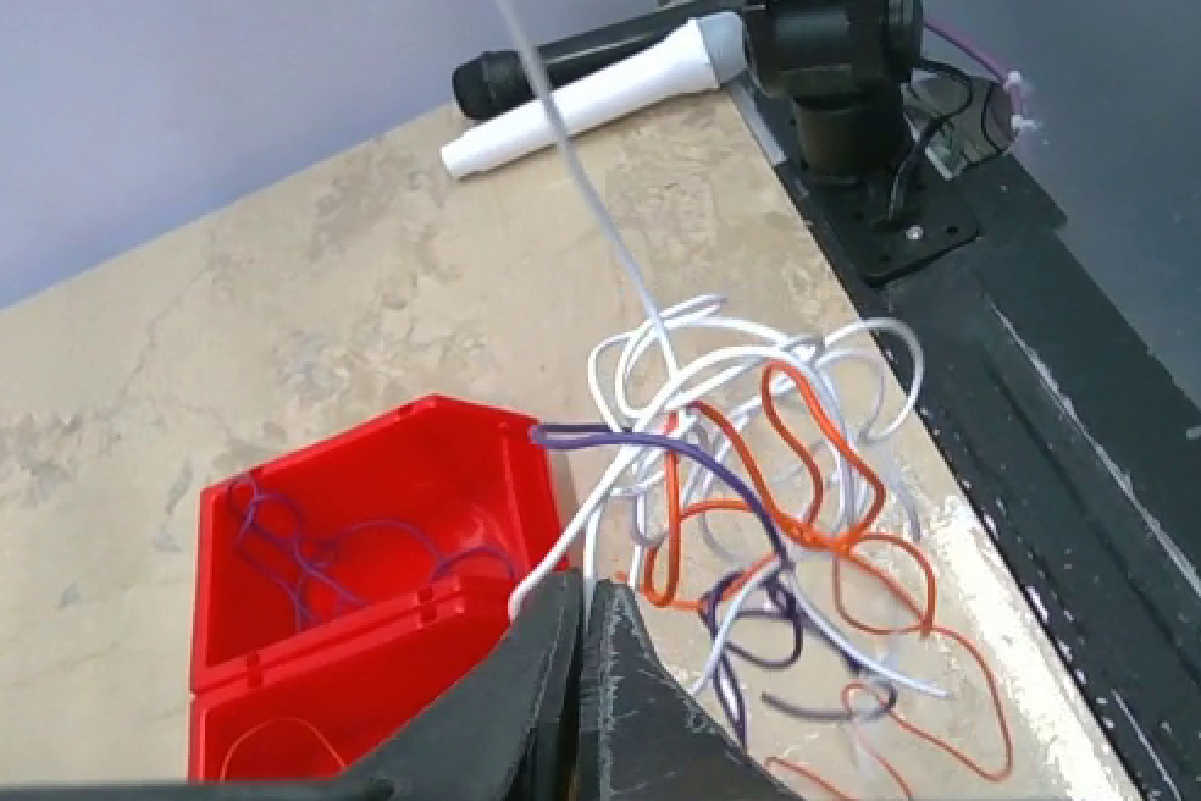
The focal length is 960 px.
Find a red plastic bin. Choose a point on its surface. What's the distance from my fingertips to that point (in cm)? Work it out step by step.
Where the fingertips would meet: at (587, 609), depth ≈ 14.8 cm
Red plastic bin: at (447, 467), depth ≈ 52.5 cm
Forward = object depth - fingertip depth = 52.5 - 14.8 = 37.7 cm
Right of the fingertips ≈ -9.8 cm
Down from the fingertips ≈ -1.6 cm
Distance = sqrt(forward^2 + right^2 + down^2) = sqrt(37.7^2 + (-9.8)^2 + (-1.6)^2) = 39.0 cm
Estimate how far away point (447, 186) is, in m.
0.715
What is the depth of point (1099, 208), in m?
0.520
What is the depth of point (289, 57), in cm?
73.7
